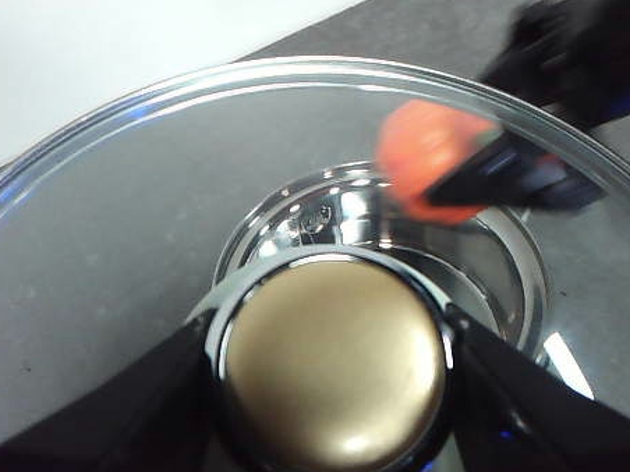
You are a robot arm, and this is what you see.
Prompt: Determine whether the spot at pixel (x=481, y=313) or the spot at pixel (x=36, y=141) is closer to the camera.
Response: the spot at pixel (x=481, y=313)

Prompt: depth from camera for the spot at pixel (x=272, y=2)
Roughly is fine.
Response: roughly 86 centimetres

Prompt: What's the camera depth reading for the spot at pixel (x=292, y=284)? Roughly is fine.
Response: roughly 11 centimetres

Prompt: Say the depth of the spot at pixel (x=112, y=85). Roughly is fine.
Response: roughly 78 centimetres

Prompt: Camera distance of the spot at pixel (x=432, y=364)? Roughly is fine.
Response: roughly 11 centimetres

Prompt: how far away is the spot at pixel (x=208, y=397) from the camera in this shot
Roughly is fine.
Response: roughly 12 centimetres

